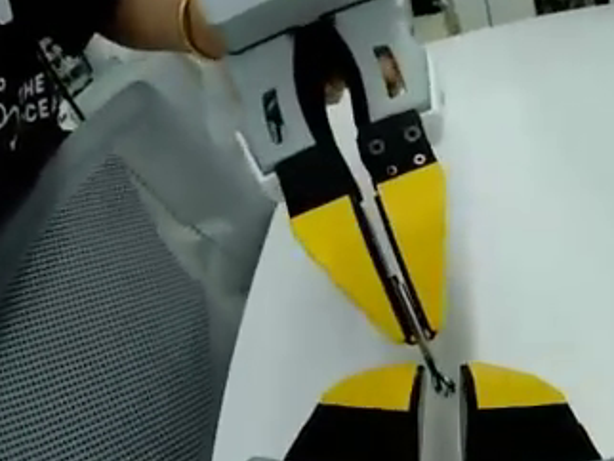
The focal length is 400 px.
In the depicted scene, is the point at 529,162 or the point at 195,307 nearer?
the point at 529,162

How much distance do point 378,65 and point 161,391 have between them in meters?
0.240

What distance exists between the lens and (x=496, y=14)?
1611 millimetres

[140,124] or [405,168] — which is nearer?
[405,168]

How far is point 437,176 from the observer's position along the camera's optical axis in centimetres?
11.2

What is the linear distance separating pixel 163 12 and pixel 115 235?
165 mm

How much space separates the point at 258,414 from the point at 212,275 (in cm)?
13.5

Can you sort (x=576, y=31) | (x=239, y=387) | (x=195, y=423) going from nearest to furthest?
1. (x=239, y=387)
2. (x=195, y=423)
3. (x=576, y=31)

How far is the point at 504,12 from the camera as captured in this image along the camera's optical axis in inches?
62.31

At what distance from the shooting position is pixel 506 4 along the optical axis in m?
1.550

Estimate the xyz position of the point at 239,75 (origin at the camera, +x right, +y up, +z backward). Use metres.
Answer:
(-0.030, 0.061, -0.155)

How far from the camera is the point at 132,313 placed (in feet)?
0.841

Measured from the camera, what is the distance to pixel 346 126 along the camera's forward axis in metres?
0.405

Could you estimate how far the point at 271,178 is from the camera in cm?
14.1

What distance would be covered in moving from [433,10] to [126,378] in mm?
3657

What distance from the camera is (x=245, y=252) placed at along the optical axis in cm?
35.4

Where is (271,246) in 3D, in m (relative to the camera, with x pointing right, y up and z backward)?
(-0.028, -0.013, -0.315)

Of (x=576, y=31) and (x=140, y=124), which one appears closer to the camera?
(x=140, y=124)

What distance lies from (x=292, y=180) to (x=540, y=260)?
0.487 feet

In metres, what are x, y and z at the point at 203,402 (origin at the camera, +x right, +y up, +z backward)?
(-0.081, -0.122, -0.266)

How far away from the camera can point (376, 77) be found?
0.435 feet

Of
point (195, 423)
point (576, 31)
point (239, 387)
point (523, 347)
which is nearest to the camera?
point (523, 347)

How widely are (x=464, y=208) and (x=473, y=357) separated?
0.108 m
